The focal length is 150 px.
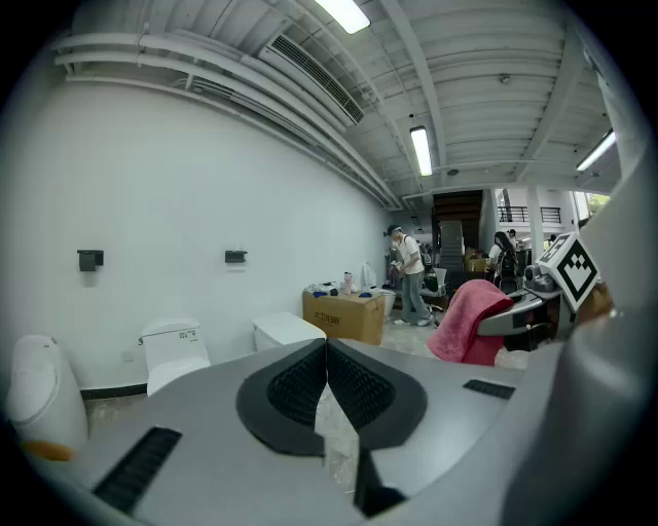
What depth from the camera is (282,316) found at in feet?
4.607

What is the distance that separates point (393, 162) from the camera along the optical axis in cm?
251.9

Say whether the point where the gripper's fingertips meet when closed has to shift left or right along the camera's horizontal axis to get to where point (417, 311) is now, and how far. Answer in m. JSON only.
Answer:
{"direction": "right", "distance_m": 1.461}

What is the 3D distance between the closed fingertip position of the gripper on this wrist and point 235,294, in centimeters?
140.9

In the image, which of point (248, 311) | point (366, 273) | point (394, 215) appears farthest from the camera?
point (394, 215)

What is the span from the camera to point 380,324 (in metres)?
1.669

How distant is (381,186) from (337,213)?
124.3 centimetres

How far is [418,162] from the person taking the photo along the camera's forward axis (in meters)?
1.911

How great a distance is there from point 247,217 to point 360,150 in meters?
2.237

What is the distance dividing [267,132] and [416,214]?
503.2 centimetres

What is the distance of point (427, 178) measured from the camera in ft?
9.386

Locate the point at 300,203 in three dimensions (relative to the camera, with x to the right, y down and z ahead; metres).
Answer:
(-0.313, -0.747, 1.795)

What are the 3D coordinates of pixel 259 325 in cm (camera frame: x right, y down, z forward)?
(-55.7, 50.0, 118.9)

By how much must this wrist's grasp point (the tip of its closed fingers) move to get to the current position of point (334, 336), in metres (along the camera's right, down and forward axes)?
(0.077, 0.693, 1.427)

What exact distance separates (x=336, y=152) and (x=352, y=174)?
0.790 m

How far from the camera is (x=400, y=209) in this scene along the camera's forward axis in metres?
4.096

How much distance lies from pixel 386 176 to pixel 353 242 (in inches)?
70.87

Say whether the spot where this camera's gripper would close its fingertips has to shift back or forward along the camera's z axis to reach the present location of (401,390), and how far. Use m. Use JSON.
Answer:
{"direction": "back", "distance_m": 0.065}

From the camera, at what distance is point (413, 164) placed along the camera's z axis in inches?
89.43

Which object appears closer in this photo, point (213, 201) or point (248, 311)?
point (213, 201)

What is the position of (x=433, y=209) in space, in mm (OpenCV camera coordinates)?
(3081, -1630, 3824)

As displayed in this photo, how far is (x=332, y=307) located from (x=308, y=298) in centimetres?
35.7

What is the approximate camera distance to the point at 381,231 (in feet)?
13.038

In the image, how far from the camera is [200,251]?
39.99 inches

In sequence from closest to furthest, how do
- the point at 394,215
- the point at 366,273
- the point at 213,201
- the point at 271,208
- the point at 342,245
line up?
the point at 213,201 < the point at 271,208 < the point at 342,245 < the point at 366,273 < the point at 394,215

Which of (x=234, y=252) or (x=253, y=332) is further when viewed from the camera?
(x=253, y=332)

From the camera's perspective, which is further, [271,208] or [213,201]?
[271,208]
